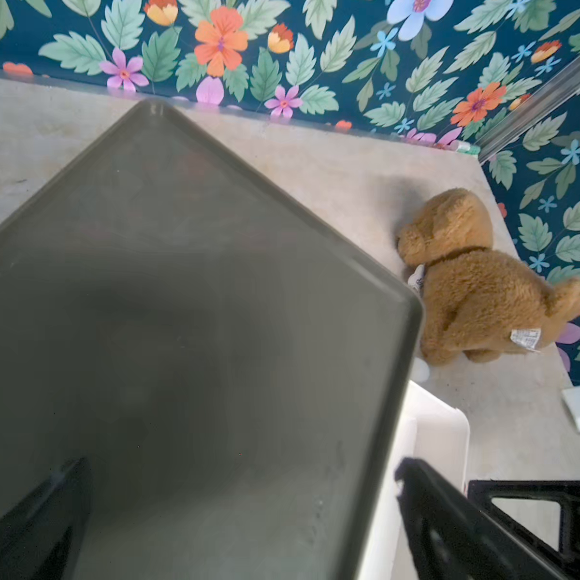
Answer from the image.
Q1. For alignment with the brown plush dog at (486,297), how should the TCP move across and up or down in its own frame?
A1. Right by 283 mm, down by 91 mm

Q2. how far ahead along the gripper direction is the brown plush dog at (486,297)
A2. 279 mm

